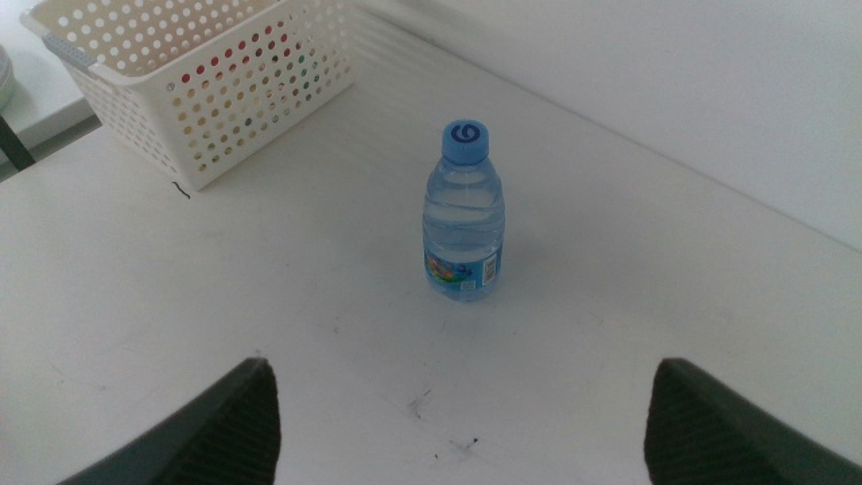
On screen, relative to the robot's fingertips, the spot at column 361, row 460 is lower.
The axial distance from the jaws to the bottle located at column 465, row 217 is 31.9 cm.
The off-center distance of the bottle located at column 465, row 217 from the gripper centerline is 1.7 cm to the right.
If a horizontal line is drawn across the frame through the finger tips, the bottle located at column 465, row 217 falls above it.
